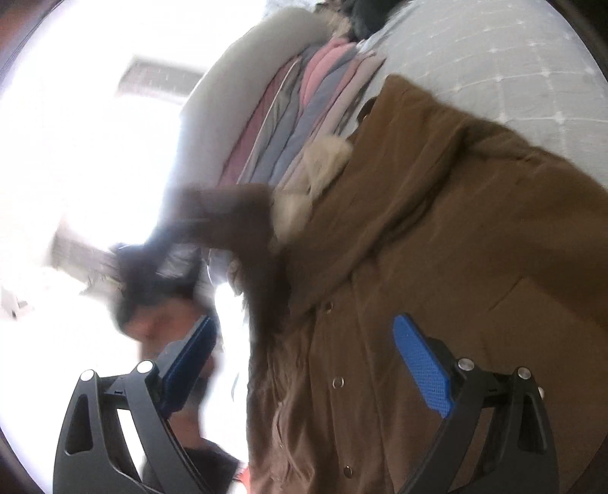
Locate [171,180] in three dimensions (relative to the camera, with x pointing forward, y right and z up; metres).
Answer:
(0.571, -0.387, 0.216)

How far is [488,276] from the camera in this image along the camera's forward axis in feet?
0.48

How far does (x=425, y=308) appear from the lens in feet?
0.64

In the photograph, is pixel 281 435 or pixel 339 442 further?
pixel 281 435

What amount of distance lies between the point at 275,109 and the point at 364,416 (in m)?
0.68

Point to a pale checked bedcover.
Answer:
(513, 56)

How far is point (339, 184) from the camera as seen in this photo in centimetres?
39.9

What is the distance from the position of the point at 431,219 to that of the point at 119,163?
2.79 m

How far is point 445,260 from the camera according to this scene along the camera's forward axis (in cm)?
19.0

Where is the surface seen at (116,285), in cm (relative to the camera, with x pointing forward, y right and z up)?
(183.6, -198.6, -31.8)

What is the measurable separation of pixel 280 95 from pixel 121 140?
246.3 cm

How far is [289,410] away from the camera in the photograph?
275mm

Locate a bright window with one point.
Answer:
[76, 133]

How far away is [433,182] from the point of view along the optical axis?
218mm

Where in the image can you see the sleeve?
[236, 216]

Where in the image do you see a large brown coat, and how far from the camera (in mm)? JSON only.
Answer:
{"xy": [456, 247], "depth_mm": 183}

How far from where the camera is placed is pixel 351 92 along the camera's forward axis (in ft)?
1.48

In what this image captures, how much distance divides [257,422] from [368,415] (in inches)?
10.45

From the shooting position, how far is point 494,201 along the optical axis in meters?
0.15

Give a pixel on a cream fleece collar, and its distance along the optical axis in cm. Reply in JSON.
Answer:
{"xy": [323, 163], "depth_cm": 43.5}

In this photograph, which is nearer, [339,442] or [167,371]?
[167,371]

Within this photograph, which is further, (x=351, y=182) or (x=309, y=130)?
(x=309, y=130)
